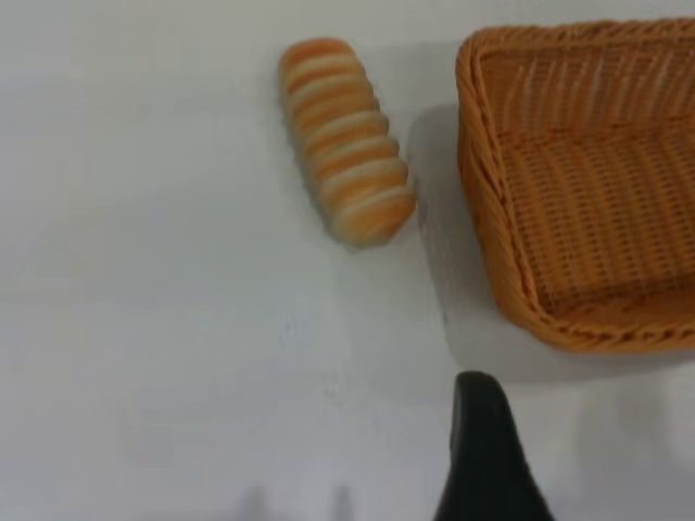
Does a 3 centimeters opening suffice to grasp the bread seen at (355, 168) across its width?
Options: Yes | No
No
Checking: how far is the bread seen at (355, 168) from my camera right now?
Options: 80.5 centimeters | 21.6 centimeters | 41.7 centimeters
41.7 centimeters
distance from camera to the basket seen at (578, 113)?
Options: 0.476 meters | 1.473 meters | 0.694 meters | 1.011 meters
0.476 meters
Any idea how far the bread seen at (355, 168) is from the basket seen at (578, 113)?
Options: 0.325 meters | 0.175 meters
0.175 meters
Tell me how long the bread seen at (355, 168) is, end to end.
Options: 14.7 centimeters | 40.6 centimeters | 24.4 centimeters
14.7 centimeters
